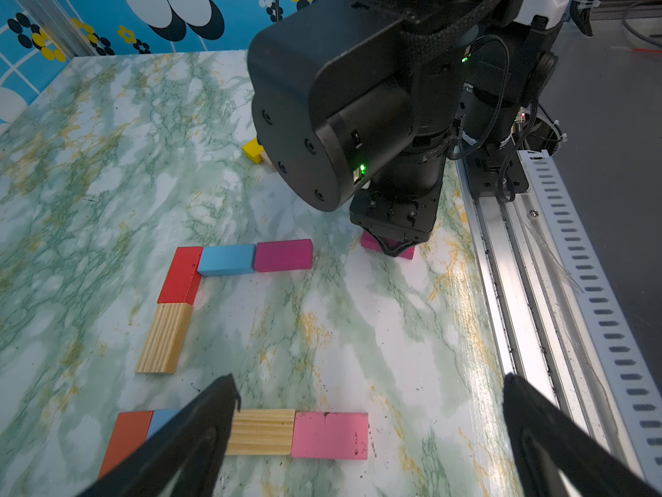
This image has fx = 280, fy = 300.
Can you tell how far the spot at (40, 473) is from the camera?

26.8 cm

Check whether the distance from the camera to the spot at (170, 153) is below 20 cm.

no

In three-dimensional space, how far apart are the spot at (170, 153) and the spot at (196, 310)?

24.4 cm

